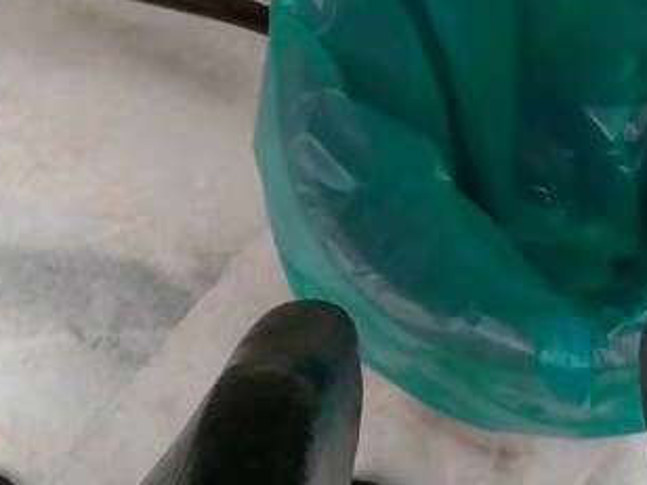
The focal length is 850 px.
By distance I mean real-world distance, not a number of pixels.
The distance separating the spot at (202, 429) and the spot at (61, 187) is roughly 68.1 centimetres.
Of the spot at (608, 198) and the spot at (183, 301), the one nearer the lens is the spot at (608, 198).
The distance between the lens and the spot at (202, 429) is 6.9 centimetres.
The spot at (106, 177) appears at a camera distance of 71.4 centimetres.
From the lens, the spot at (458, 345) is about 38.2 centimetres away.
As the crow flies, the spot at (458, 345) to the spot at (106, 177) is 42.0 centimetres.
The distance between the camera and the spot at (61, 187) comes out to 71.6 centimetres.
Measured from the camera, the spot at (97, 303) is 69.2 centimetres away.
